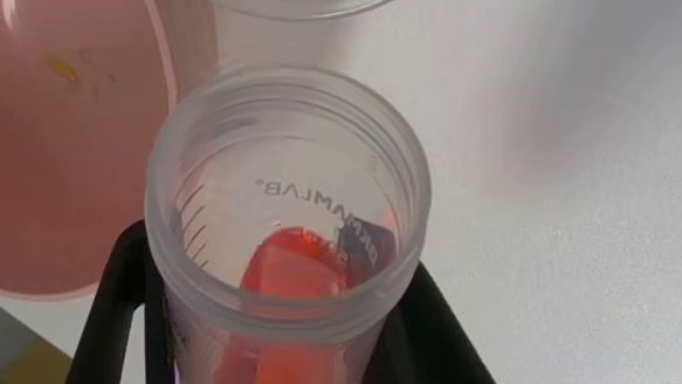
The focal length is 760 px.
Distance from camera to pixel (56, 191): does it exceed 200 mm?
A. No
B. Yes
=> B
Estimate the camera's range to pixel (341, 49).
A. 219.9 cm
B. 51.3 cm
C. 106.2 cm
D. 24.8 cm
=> D
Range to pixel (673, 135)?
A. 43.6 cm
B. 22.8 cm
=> B
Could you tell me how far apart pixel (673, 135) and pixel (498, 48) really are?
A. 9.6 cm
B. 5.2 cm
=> B
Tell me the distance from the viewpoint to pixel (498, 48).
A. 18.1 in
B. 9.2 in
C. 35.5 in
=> B
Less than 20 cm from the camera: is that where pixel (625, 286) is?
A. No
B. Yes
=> A
